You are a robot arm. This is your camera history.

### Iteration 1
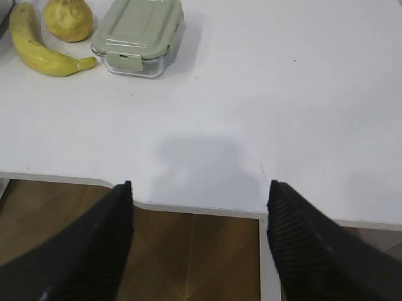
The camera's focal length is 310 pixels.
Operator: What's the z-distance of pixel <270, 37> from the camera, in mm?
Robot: 500 mm
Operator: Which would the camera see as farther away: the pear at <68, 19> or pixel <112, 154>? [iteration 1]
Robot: The pear at <68, 19>

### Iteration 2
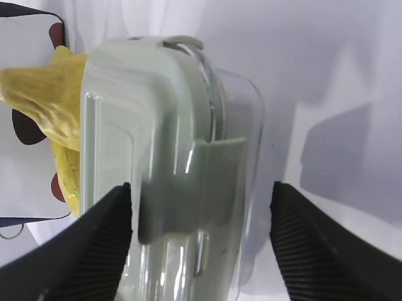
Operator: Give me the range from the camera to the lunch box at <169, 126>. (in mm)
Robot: 104 mm
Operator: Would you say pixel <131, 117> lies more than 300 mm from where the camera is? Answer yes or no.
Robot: No
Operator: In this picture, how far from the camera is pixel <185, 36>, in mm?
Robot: 184 mm

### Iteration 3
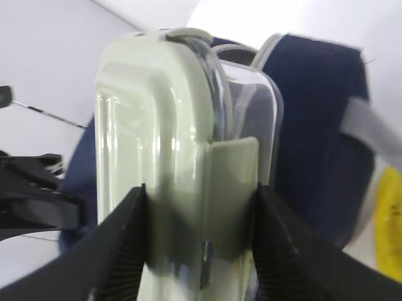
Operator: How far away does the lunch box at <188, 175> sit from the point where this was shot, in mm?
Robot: 95 mm
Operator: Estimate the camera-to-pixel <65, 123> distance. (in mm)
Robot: 908 mm
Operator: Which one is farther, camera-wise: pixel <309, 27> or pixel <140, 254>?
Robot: Pixel <309, 27>

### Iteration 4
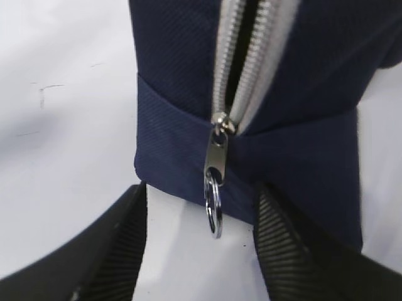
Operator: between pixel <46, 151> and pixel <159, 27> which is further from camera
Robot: Pixel <46, 151>
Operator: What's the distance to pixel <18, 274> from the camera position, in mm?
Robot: 65 mm
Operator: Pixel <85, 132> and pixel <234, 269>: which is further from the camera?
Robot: Pixel <85, 132>
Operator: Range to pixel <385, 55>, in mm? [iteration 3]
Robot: 343 mm
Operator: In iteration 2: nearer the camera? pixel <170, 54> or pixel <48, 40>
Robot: Pixel <170, 54>
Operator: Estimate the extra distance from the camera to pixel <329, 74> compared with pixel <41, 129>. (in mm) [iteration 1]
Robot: 69 mm
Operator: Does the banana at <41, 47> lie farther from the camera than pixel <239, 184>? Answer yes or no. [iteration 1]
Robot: Yes
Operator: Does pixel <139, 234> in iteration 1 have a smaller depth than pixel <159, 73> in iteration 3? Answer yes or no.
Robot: No
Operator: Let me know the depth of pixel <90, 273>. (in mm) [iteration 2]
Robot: 80 mm
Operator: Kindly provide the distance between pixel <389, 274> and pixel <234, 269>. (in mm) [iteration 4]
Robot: 112 mm
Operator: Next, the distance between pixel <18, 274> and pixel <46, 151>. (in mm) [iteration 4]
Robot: 186 mm
